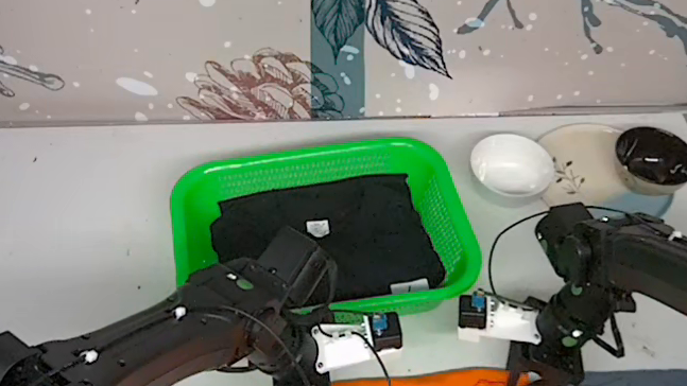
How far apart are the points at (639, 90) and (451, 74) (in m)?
0.31
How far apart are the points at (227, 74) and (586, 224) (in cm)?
64.8
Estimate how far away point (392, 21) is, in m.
1.18
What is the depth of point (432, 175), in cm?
106.0
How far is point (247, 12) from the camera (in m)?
1.15
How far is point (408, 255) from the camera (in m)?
1.05
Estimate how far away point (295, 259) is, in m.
0.73
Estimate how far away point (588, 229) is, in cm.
75.3
